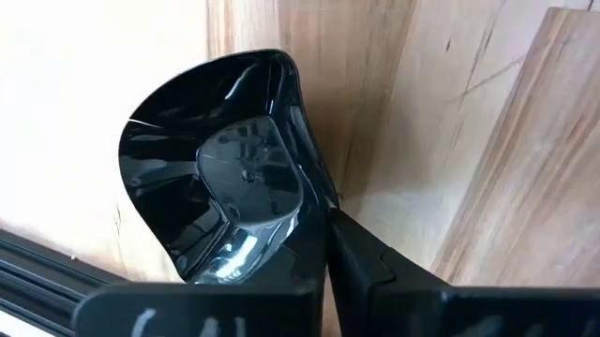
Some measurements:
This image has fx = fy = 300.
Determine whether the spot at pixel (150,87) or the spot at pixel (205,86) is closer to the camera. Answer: the spot at pixel (205,86)
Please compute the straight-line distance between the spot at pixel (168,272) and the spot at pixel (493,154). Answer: 18.7cm
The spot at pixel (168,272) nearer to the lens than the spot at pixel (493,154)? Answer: no
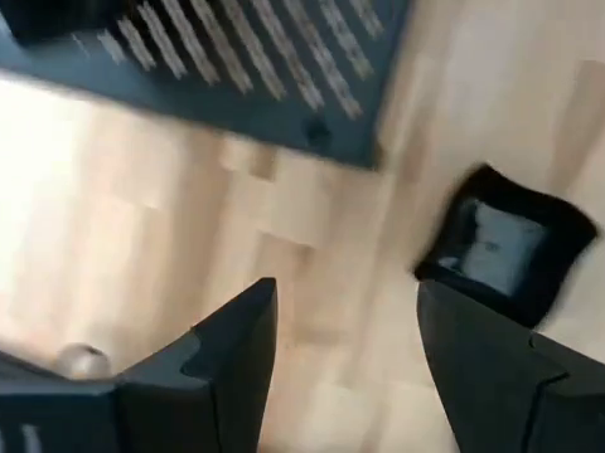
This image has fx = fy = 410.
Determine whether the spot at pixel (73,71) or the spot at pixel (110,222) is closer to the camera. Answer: the spot at pixel (73,71)
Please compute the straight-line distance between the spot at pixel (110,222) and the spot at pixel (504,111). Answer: 32.6cm
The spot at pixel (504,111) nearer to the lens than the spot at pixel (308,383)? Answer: yes
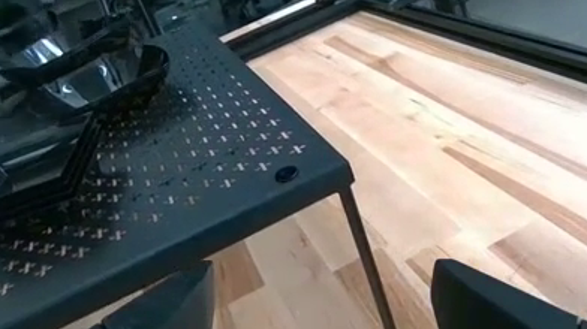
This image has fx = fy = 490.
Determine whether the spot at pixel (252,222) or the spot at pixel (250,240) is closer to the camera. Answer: the spot at pixel (252,222)
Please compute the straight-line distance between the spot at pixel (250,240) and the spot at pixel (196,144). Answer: 16.1cm
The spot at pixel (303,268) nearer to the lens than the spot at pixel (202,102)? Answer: no
